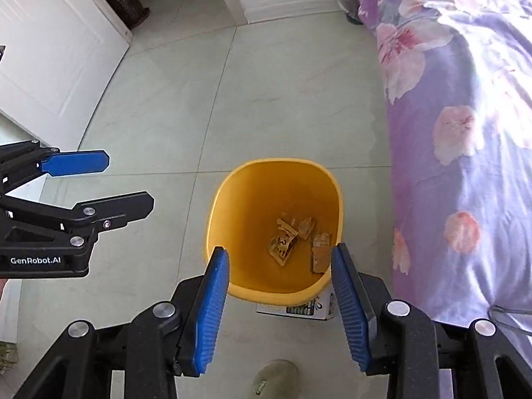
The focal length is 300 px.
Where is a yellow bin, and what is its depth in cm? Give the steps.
Position in the image: (230, 189)
Endpoints: (266, 304), (282, 158)
Span in pixels = sqrt((282 - 266)^2 + (304 - 158)^2) = 147 px
Physical span: about 22.8 cm
Distance from the camera = focal length * physical span / span in pixels = 300 * 22.8 / 147 = 46.5 cm
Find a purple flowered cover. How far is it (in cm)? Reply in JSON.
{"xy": [526, 101], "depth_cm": 29.1}
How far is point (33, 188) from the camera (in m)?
1.21
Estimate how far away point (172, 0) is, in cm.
169.4
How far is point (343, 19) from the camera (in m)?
1.15
